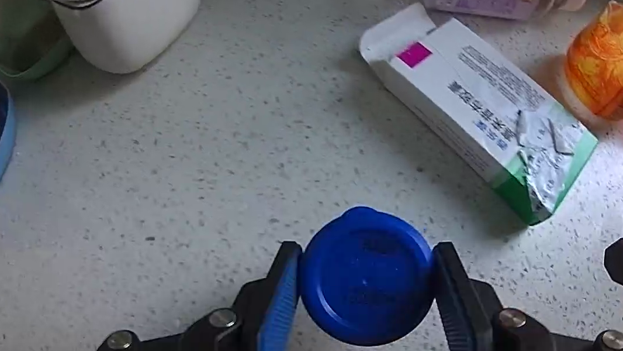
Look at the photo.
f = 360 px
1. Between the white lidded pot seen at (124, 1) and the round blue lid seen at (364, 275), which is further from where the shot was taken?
The white lidded pot
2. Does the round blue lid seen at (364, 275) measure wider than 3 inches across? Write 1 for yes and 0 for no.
0
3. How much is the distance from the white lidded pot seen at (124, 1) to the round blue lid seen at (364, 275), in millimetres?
~176 millimetres
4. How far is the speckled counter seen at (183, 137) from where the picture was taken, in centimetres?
~17.4 centimetres
